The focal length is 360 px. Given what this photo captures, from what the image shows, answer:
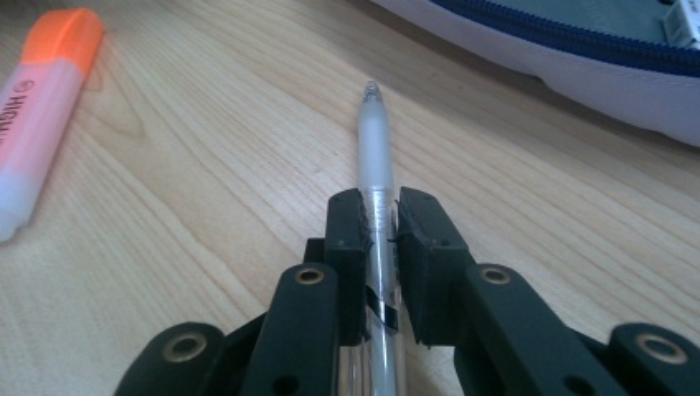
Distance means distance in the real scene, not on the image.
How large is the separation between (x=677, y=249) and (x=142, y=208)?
6.81 inches

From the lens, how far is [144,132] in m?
0.14

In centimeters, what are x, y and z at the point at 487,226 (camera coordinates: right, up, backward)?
(4.5, -0.9, -11.5)

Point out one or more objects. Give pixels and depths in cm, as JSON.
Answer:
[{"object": "case", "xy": [577, 56], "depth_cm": 10.9}, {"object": "highlighter", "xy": [40, 106], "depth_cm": 13.6}, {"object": "pen", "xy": [375, 180], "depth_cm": 9.9}]

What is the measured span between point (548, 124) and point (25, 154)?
0.19 metres

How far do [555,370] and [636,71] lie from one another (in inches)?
3.91

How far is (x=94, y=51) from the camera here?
0.552 ft

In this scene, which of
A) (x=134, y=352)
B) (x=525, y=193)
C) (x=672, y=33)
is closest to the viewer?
(x=134, y=352)

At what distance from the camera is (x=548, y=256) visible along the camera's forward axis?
0.358ft

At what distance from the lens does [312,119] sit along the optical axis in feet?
0.47

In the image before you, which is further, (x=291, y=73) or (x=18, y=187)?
(x=291, y=73)

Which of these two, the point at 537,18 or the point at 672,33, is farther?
the point at 672,33

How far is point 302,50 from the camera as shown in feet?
0.55

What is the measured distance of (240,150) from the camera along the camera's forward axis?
13.6cm

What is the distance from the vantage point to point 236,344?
0.200ft

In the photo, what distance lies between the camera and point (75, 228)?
0.12m

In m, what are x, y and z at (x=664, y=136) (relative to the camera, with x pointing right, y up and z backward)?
(0.117, 0.023, -0.132)
